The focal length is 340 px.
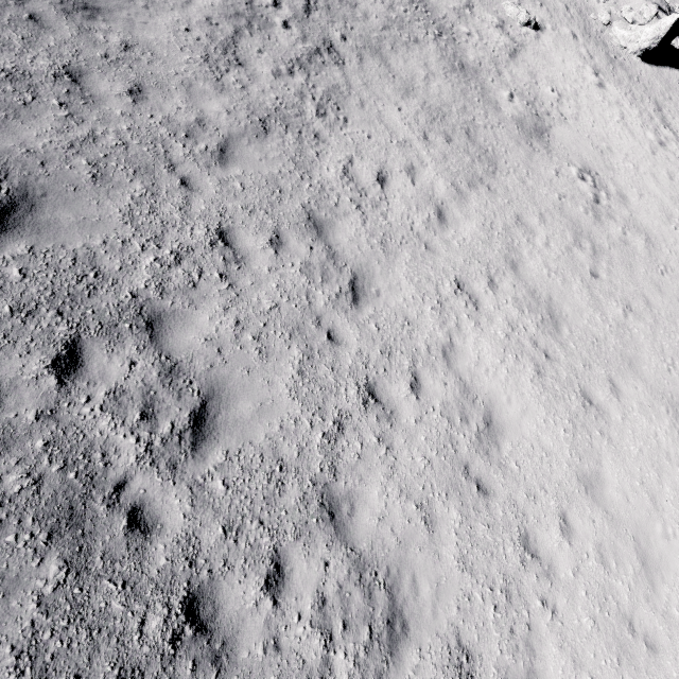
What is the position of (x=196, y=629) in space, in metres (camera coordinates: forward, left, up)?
(4.12, 1.73, -3.52)

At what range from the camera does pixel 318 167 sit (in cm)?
855

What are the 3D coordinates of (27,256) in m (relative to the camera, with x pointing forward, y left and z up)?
(4.88, 4.49, 1.20)

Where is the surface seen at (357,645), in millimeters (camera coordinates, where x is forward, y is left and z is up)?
(4801, -248, -4328)

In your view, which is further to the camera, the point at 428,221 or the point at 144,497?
the point at 428,221

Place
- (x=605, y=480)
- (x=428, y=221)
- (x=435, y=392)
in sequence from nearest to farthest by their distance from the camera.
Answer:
(x=435, y=392), (x=605, y=480), (x=428, y=221)

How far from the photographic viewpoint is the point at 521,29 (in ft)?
60.0

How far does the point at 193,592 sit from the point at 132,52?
33.3ft

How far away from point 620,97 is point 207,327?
25.8 metres

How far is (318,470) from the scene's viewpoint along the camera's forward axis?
219 inches

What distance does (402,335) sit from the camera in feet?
24.3

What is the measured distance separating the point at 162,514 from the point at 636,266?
1514cm

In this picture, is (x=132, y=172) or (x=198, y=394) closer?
(x=198, y=394)

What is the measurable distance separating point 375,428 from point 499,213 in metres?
8.34

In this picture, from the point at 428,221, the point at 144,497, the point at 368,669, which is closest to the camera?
the point at 144,497

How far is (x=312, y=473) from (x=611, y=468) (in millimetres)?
7165

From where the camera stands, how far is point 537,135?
45.1 feet

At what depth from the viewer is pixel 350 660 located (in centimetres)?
470

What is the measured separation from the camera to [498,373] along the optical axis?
26.3ft

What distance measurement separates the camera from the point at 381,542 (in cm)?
550

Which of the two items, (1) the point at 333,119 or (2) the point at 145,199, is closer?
(2) the point at 145,199

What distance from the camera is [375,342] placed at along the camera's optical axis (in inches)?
278

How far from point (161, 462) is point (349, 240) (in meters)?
5.84
